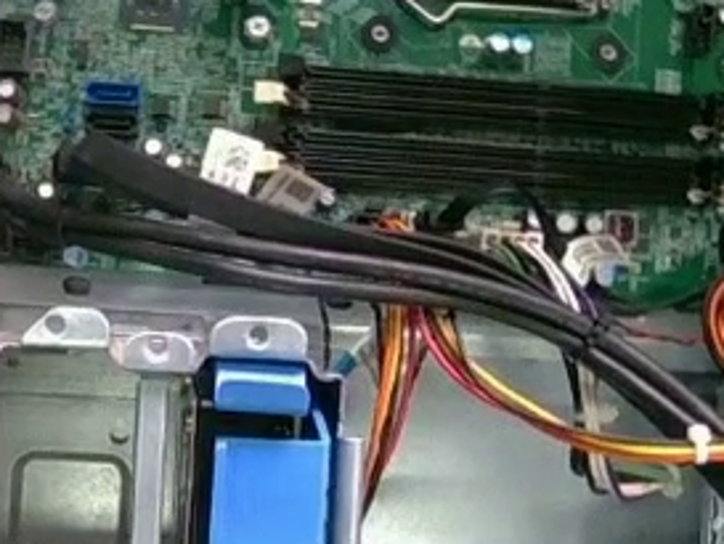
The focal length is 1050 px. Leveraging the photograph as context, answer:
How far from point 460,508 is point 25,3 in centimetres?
21.5

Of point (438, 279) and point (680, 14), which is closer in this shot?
point (438, 279)

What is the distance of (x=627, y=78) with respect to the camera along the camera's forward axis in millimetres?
352

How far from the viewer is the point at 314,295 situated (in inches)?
10.25

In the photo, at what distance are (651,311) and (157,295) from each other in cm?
16.0

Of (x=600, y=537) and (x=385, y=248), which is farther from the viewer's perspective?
(x=600, y=537)

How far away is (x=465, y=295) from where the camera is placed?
0.897 ft

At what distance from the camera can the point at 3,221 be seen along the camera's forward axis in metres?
0.300

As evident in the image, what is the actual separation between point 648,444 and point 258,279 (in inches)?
4.05

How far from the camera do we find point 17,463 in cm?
32.7

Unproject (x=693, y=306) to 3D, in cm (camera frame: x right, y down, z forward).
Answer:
(10.8, 1.1, 35.4)

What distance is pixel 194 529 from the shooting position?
0.189 m

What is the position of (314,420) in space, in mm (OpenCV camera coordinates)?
(-9, 28, 195)

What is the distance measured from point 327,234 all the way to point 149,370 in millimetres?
89

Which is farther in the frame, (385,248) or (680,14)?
(680,14)

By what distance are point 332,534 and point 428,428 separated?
0.156 m

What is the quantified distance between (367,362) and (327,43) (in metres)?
0.109

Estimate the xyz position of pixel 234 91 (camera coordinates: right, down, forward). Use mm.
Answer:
(-40, -57, 329)

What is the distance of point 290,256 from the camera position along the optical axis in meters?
0.258

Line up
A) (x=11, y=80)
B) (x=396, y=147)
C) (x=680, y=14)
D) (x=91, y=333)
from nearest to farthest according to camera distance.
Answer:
(x=91, y=333) → (x=11, y=80) → (x=396, y=147) → (x=680, y=14)

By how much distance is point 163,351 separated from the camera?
185 mm

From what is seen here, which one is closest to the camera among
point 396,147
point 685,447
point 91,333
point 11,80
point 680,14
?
point 91,333

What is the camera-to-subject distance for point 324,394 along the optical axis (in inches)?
7.86
